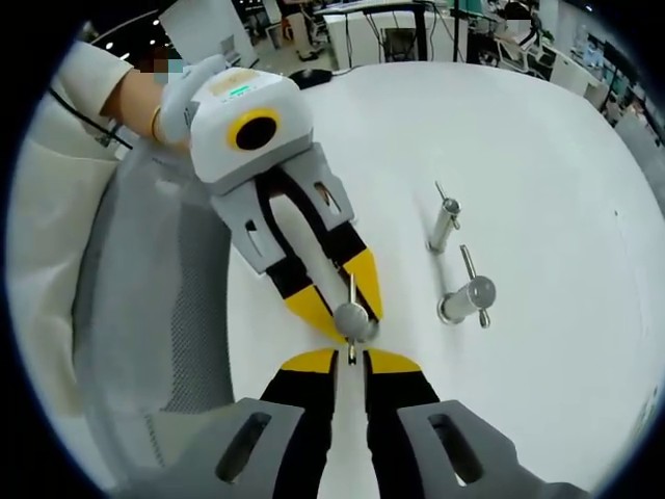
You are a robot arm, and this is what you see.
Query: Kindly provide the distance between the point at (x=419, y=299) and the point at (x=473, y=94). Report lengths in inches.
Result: About 15 in.
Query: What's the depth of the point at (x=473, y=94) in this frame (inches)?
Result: About 11 in.
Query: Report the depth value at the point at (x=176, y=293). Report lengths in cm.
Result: About 20 cm.
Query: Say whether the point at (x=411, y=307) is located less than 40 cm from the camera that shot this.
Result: Yes.
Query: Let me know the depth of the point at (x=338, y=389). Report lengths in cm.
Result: About 15 cm.
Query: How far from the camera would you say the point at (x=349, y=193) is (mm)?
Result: About 226 mm.
